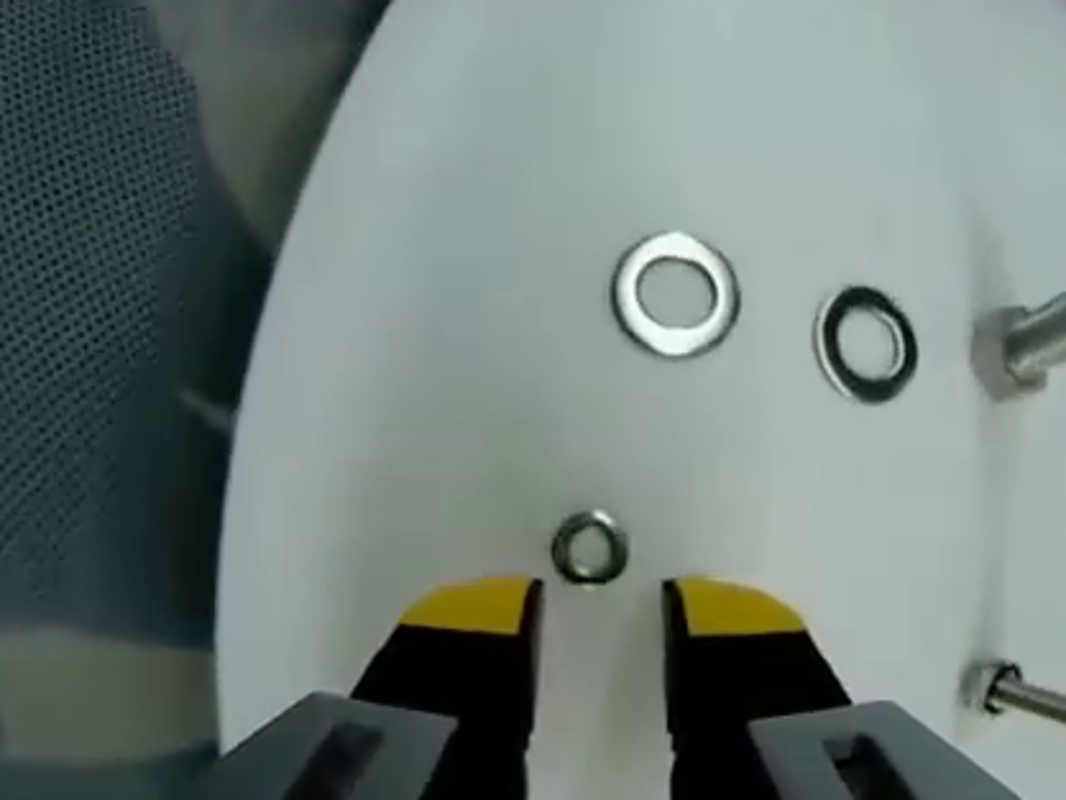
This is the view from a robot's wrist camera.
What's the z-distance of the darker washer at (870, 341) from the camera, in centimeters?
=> Around 14.6 cm.
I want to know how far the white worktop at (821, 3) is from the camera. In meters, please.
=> Around 0.191 m.
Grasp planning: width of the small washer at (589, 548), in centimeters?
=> Around 1.9 cm.
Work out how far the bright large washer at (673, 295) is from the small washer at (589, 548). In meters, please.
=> Around 0.072 m.
